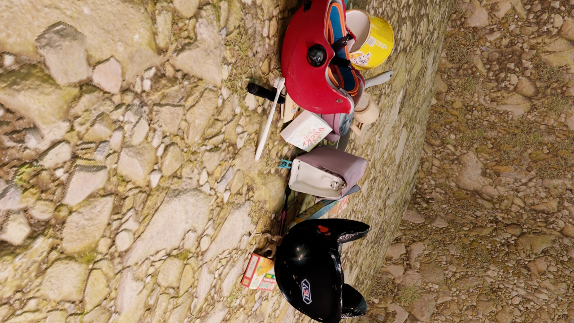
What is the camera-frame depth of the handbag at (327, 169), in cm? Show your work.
Edges: (292, 161), (359, 179)
Physical size across the view ≈ 17.9 cm
Apparent size = √((359 - 292)² + (179 - 161)²) = 69 px
Focal length ≈ 410 px
Depth = focal length × physical size / apparent size = 410 × 17.9 / 69 = 106.4 cm
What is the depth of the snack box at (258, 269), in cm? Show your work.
Edges: (266, 257), (255, 289)
Physical size across the view ≈ 8.4 cm
Apparent size = √((266 - 255)² + (289 - 257)²) = 34 px
Depth = focal length × physical size / apparent size = 410 × 8.4 / 34 = 101.3 cm
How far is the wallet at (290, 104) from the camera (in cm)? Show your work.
Edges: (285, 86), (288, 121)
Physical size across the view ≈ 7.8 cm
Apparent size = √((288 - 285)² + (121 - 86)²) = 35 px
Depth = focal length × physical size / apparent size = 410 × 7.8 / 35 = 91.4 cm
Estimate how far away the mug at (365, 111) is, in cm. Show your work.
Edges: (371, 96), (352, 131)
Physical size across the view ≈ 12.5 cm
Apparent size = √((371 - 352)² + (131 - 96)²) = 40 px
Depth = focal length × physical size / apparent size = 410 × 12.5 / 40 = 128.1 cm
